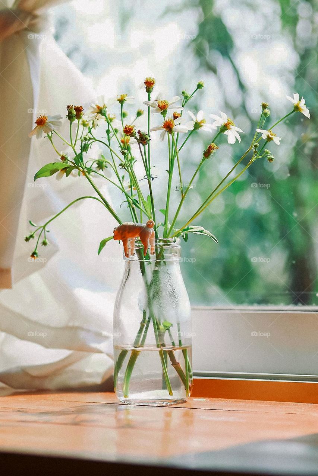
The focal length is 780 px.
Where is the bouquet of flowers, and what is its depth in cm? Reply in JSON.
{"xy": [130, 179], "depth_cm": 69.4}
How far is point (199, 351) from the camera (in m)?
0.753
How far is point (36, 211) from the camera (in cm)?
73.5
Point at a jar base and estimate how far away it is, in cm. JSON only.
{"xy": [152, 401], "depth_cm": 64.2}
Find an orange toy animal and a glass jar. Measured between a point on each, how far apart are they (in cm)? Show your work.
Orange toy animal: at (134, 234), depth ~ 63.7 cm
Glass jar: at (152, 328), depth ~ 64.9 cm
Offset across the image ~ 7.9 cm
Depth offset = 64.9 - 63.7 = 1.2 cm
Distance = sqrt(offset across the image**2 + depth offset**2) = sqrt(7.9**2 + 1.2**2) = 8.0 cm
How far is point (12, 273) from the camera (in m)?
0.726
